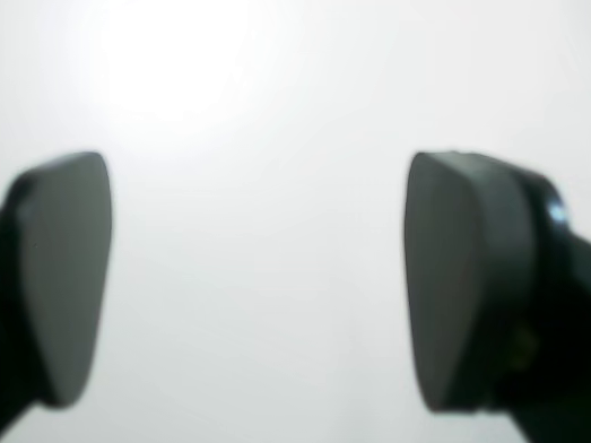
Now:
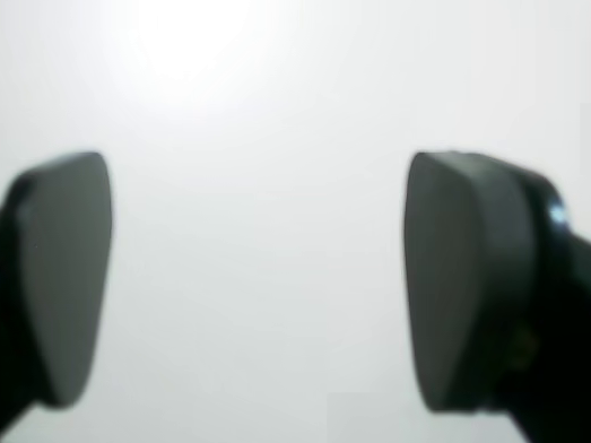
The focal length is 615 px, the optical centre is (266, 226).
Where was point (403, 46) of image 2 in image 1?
[362, 94]
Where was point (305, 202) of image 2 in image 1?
[269, 249]
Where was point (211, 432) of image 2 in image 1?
out of view
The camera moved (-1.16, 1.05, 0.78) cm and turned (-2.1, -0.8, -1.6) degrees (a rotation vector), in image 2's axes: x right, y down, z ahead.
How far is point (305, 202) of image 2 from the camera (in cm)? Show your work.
In image 1: (269, 249)
Lens distortion: small
With the camera's turn undone = (269, 249) rotated by (2.1, 0.8, 1.6) degrees = (277, 227)
Shift in x = 277 - 305 = -28 px
Pixels from centre = 277 - 266 = 11 px
Depth = (focal length * move right - pixels from centre * move ahead) / shift = (615 * (-1.16) - 11 * 0.78) / (-28) = (-713.4 - 8.58) / (-28) = -721.98 / (-28) = 25.8 cm
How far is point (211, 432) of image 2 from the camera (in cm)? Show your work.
In image 1: out of view, so can't triangulate
Estimated depth ~ 24.1 cm
